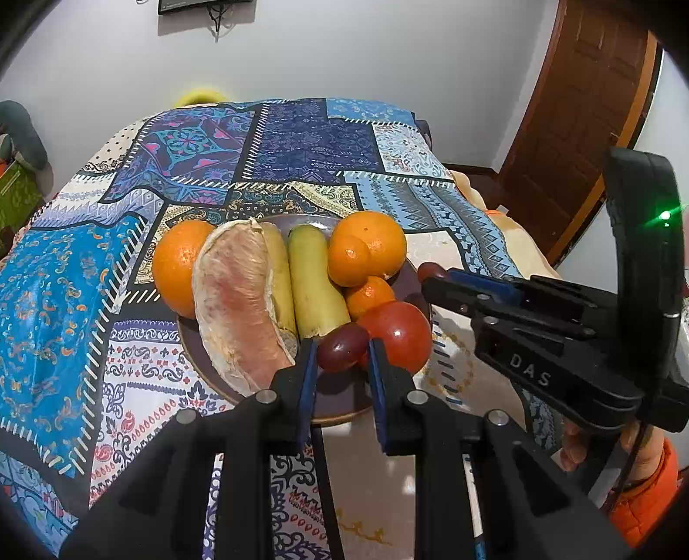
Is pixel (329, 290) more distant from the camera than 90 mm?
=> yes
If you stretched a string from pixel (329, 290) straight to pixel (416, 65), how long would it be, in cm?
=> 146.7 cm
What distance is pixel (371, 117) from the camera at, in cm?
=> 44.4 cm
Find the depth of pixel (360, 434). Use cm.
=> 15.1 cm
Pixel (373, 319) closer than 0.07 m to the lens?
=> no
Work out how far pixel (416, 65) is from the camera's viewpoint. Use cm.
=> 102.9 cm
